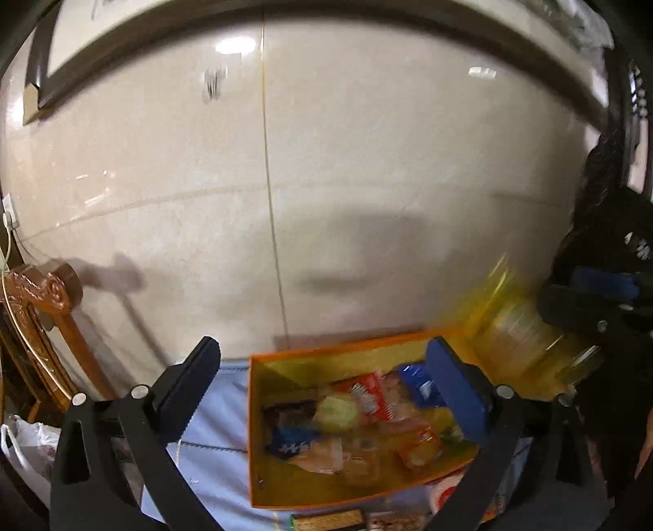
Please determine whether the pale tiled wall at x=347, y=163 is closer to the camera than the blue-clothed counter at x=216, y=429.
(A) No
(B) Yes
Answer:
B
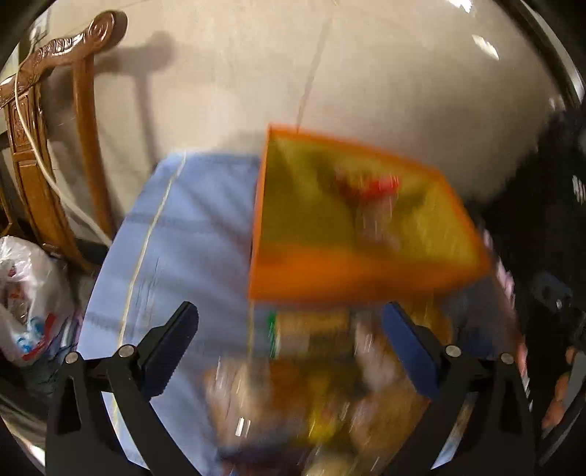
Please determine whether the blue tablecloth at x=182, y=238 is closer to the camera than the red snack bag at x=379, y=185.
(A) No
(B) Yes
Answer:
B
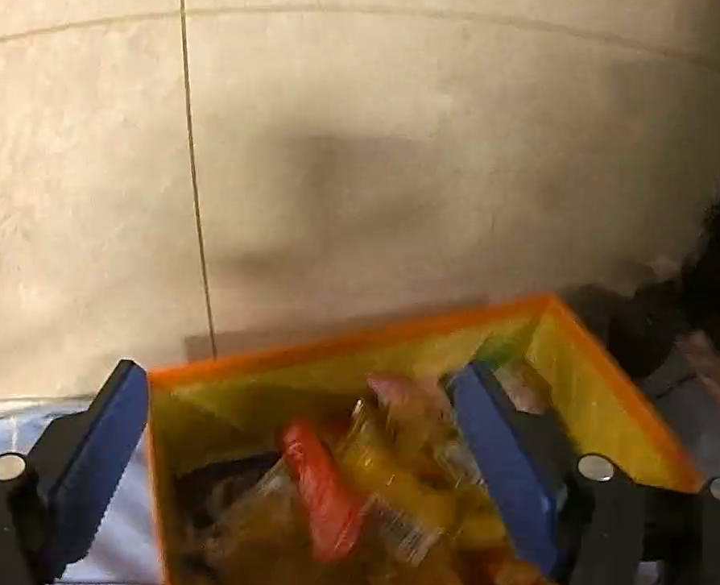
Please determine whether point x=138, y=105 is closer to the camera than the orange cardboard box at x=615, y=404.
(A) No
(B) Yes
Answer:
B
